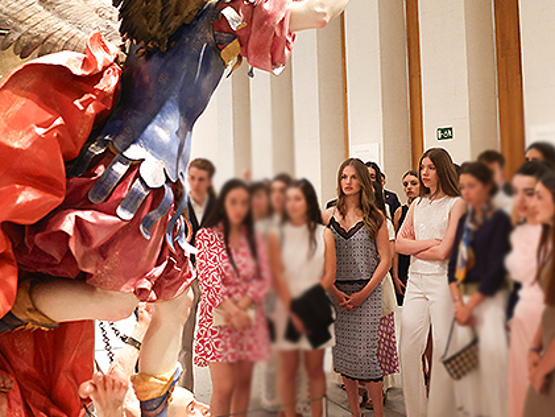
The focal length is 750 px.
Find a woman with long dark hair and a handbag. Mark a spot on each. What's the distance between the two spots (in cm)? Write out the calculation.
Woman with long dark hair: pixel (483, 316), depth ≈ 338.1 cm
Handbag: pixel (462, 356), depth ≈ 352.7 cm
Difference across the image ≈ 21.5 cm
Depth difference = 352.7 − 338.1 = 14.6 cm
Distance = √(difference across the image² + depth difference²) = √(21.5² + 14.6²) = 26.0 cm
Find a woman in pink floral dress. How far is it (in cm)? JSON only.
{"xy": [231, 317], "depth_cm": 422.5}
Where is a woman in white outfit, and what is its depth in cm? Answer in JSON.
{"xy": [430, 298], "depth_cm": 494.9}
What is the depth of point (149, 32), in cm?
587.7
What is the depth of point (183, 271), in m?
6.424
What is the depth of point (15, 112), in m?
5.603
